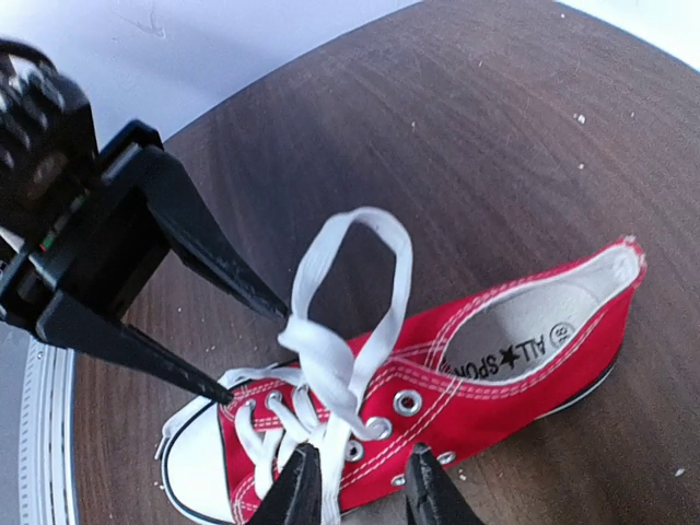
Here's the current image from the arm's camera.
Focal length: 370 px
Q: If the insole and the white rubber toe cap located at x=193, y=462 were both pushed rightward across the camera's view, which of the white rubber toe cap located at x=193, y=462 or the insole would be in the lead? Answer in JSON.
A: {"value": "the insole"}
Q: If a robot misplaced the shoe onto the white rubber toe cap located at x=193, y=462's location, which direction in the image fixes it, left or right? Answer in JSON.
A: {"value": "right"}
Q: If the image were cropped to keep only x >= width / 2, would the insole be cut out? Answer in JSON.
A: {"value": "no"}
